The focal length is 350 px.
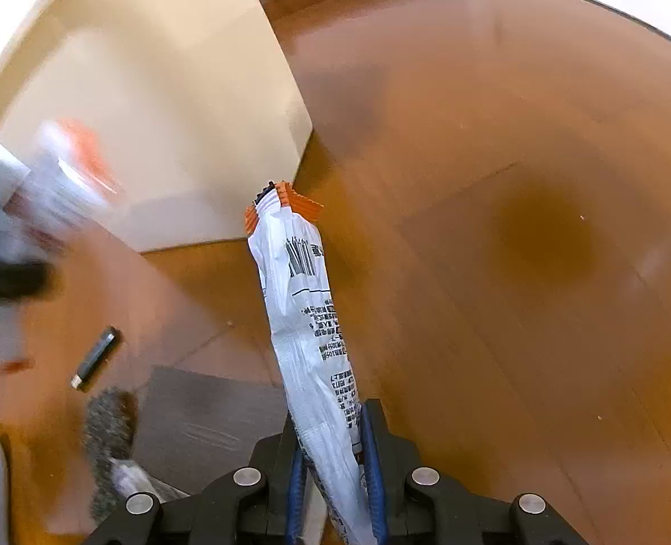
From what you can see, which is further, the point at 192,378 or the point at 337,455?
the point at 192,378

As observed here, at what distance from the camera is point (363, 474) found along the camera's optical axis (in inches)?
3.46

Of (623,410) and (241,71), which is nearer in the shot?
(623,410)

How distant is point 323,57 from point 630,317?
1.701ft

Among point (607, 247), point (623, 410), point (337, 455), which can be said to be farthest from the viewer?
point (607, 247)

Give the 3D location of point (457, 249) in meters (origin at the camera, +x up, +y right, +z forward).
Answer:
(0.017, 0.081, 0.221)

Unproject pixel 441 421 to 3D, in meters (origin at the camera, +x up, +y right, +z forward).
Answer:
(-0.079, 0.059, 0.170)

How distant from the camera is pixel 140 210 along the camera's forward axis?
269mm

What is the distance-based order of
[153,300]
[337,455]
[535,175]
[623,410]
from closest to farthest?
[337,455], [623,410], [535,175], [153,300]

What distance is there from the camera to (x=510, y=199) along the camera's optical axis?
9.20 inches

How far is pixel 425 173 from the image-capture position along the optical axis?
26.7 cm

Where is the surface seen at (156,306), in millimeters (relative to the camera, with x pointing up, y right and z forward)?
(-27, -163, 286)

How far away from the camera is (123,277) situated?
12.83 inches

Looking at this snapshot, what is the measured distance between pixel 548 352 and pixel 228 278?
239 millimetres

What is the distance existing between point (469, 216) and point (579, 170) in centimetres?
12.0

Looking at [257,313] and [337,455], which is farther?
[257,313]

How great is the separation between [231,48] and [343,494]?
0.864 ft

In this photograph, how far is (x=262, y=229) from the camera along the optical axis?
10.8 centimetres

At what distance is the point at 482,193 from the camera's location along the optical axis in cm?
24.2

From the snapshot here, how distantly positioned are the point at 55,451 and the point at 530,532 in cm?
40.6

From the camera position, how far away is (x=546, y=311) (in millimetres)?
184

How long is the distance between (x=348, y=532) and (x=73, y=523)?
0.325 metres

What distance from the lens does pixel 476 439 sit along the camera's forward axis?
0.159 m
